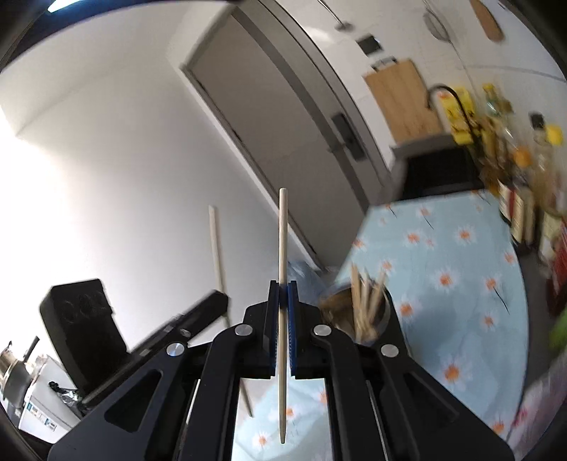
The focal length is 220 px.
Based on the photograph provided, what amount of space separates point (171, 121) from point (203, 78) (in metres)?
0.399

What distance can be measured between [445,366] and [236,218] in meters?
1.488

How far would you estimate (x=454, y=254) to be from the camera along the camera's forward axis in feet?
1.140

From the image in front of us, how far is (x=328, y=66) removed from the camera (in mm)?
812

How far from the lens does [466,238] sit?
34.9cm

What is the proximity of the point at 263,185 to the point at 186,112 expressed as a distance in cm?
83.9

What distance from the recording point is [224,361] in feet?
0.198

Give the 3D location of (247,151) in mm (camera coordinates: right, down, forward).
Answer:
(-252, -624, 1532)

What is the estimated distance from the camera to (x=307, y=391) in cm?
31.4

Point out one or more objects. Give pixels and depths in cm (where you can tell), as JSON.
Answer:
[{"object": "table", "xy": [460, 255], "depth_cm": 33.3}, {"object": "dark cup", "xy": [372, 319]}]

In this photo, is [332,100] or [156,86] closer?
[332,100]

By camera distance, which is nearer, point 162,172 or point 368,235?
point 368,235

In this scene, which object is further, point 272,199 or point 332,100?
point 272,199

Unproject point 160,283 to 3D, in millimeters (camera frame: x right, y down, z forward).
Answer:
(-733, 290, 1149)

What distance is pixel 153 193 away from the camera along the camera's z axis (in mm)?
1166

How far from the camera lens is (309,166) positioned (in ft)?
4.402

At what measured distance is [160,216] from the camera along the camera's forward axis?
1.190 m

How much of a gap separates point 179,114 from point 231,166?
0.582m
